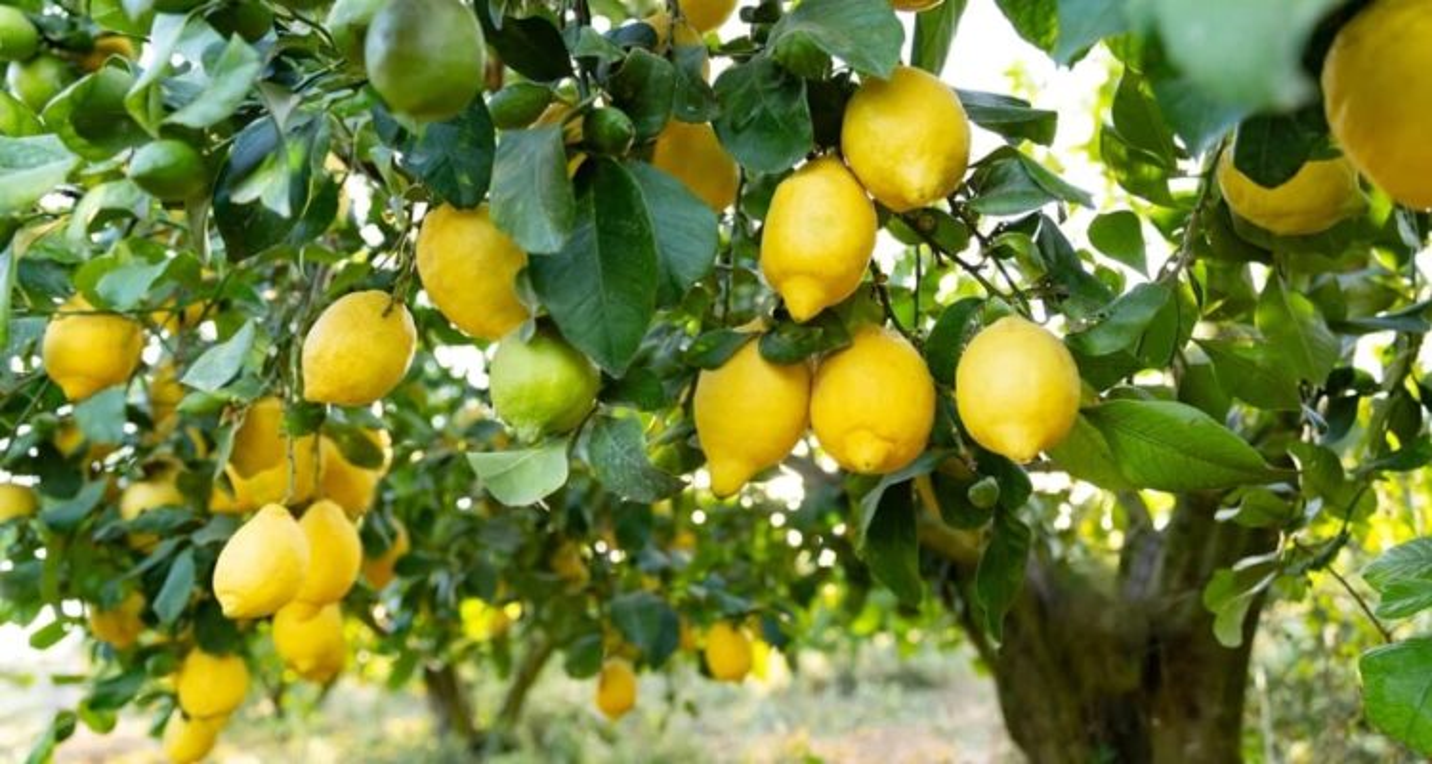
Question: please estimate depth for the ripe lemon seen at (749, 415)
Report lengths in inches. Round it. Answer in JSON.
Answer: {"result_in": 43}

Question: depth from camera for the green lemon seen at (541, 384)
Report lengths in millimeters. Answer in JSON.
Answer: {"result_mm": 1022}

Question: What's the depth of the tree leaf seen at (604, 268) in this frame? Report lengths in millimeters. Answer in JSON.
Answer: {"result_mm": 972}

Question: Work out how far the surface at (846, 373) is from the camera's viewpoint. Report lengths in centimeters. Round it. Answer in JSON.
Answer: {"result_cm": 106}

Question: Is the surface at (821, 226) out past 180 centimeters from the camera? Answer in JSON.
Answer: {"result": false}

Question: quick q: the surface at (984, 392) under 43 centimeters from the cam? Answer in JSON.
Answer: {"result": false}

